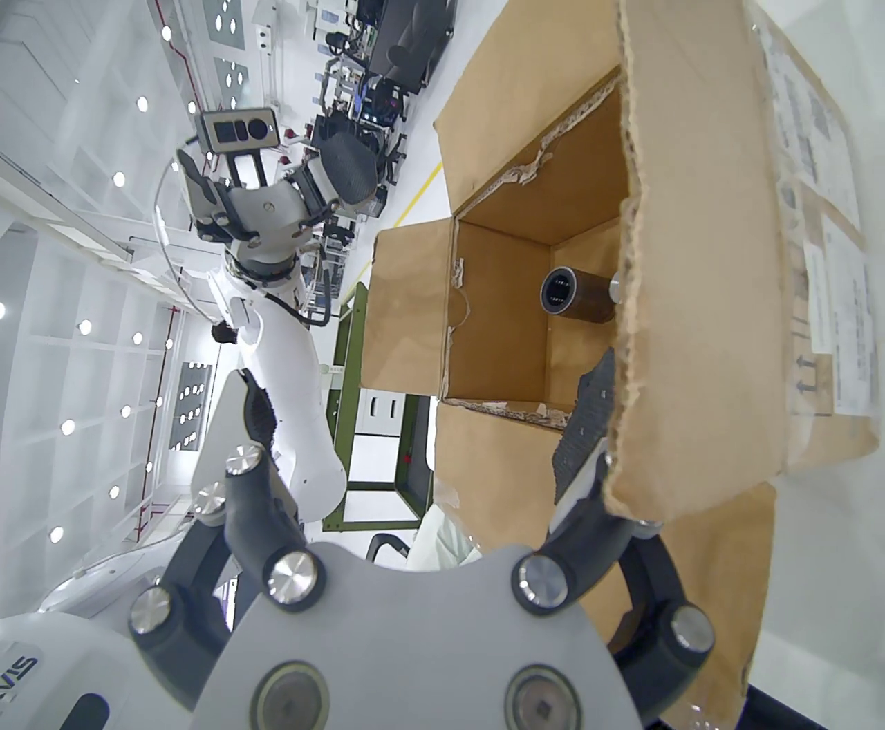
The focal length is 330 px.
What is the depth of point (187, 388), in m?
6.22
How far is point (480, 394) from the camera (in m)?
0.42
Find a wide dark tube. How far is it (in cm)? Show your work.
Pixel: (570, 292)
Edges: (574, 318), (583, 272)
Apparent size = √((583 - 574)² + (318 - 272)²) = 47 px
Physical size ≈ 4.9 cm
Depth = focal length × physical size / apparent size = 330 × 4.9 / 47 = 34.4 cm
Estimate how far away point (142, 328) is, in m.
5.53
